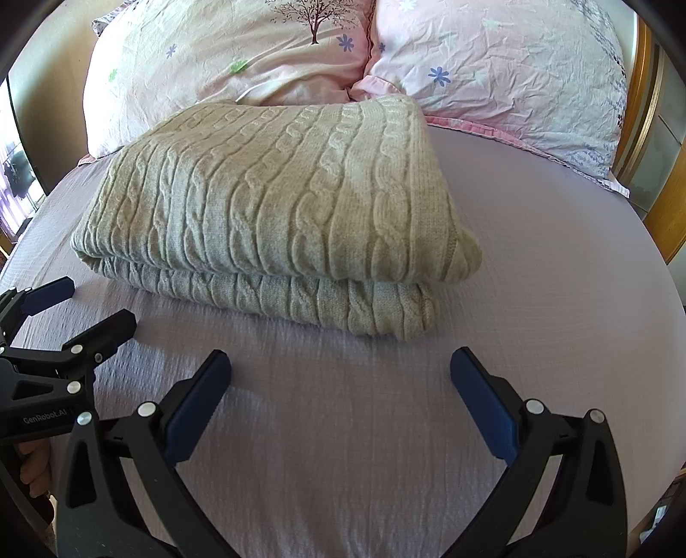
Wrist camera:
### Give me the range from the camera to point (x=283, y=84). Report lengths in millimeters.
Roughly 241 millimeters.

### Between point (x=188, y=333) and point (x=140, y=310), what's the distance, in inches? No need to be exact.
Roughly 2 inches.

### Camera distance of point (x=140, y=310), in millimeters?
Roughly 126 millimeters.

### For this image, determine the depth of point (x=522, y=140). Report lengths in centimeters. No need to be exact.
Roughly 26 centimeters.

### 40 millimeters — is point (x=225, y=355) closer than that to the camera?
No.

